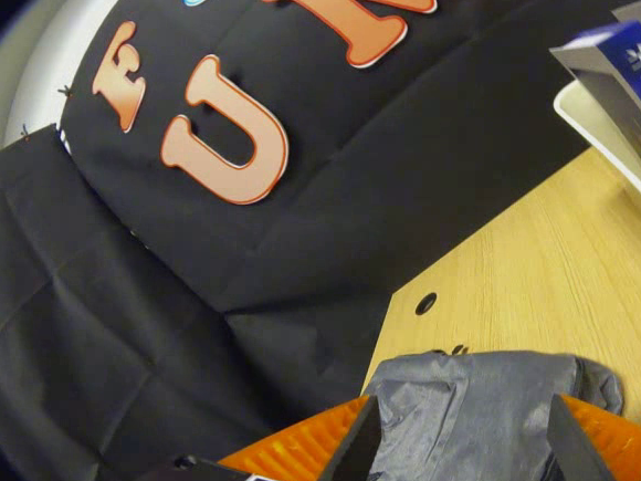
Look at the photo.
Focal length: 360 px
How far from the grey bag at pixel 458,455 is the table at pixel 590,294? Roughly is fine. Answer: 24 centimeters
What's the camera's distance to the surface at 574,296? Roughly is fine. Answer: 32 centimeters
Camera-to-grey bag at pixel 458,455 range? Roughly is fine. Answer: 25 centimeters
